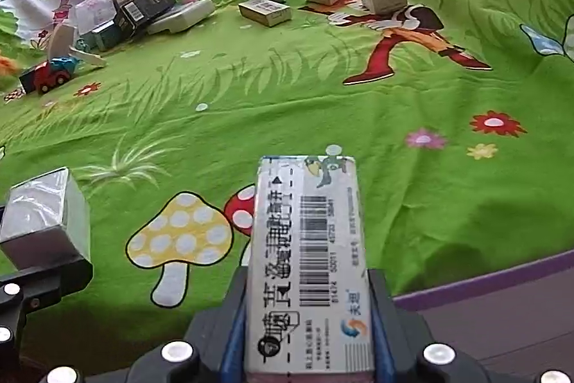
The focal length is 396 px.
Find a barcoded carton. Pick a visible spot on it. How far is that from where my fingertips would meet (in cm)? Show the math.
Where the fingertips would meet: pixel (313, 284), depth ≈ 12.9 cm
Barcoded carton: pixel (310, 270), depth ≈ 10.6 cm
Forward = object depth − fingertip depth = 10.6 − 12.9 = -2.3 cm
Right of the fingertips ≈ -0.1 cm
Down from the fingertips ≈ -1.0 cm
Total distance = √(forward² + right² + down²) = √((-2.3)² + (-0.1)² + (-1.0)²) = 2.5 cm
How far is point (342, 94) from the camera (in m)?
0.28
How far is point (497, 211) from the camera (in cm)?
17.7
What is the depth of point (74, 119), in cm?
33.8
